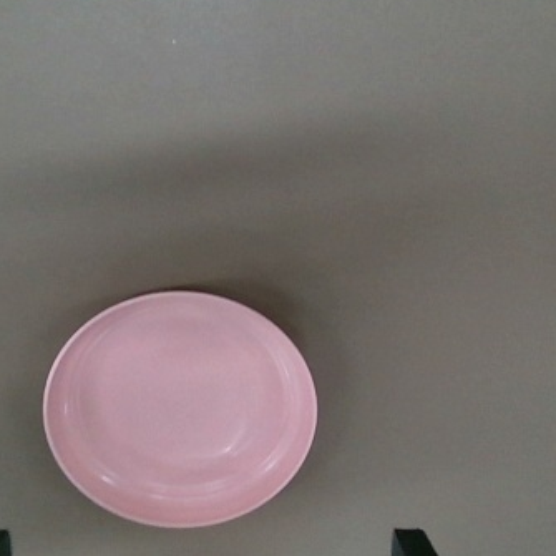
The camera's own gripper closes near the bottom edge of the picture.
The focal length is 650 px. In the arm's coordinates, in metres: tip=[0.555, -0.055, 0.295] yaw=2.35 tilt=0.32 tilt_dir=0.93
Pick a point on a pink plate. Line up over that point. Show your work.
Pink plate: at (180, 407)
Going straight down, the gripper lands at: (204, 219)
Gap right in the picture ≈ -0.025 m
Gap up in the picture ≈ -0.145 m
Picture right, in the arm's axes = (cos(yaw), sin(yaw)) = (cos(2.35), sin(2.35)) = (-0.703, 0.711)
Picture up, in the arm's axes = (-sin(yaw), cos(yaw)) = (-0.711, -0.703)
Move = gap right × picture right + gap up × picture up = -0.025 × (-0.703, 0.711) + (-0.145) × (-0.711, -0.703) = (0.121, 0.084) m
New position = tip + move = (0.555, -0.055) + (0.121, 0.084) = (0.676, 0.029) m
Distance to move = √(0.121² + 0.084²) = 0.147 m
Lined up to begin with (within 0.02 m)? 0.147 ≥ 0.02, so no
